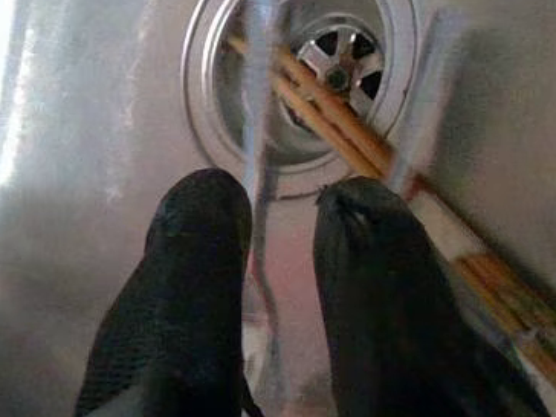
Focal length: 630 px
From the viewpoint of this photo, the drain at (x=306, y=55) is 9 inches away.
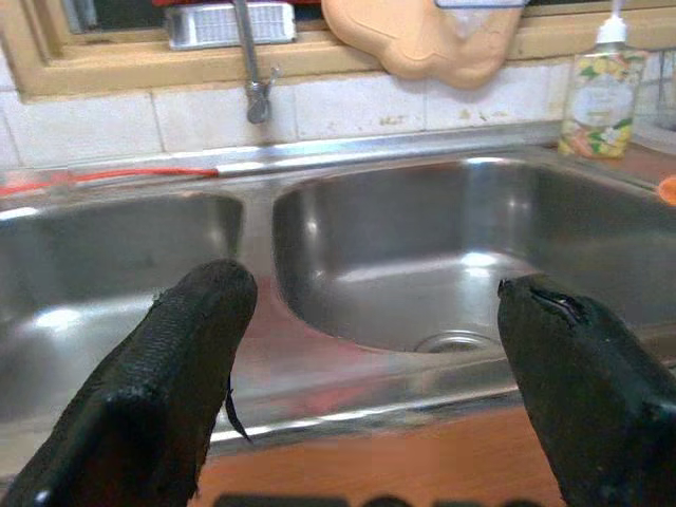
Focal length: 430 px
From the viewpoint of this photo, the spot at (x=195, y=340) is 3 inches away.
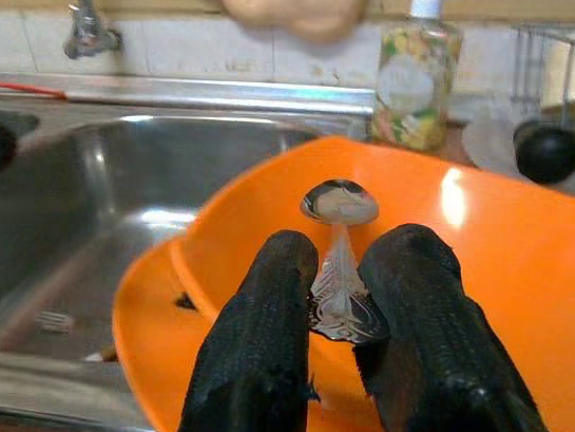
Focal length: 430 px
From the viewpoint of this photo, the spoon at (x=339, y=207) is 8 inches away.
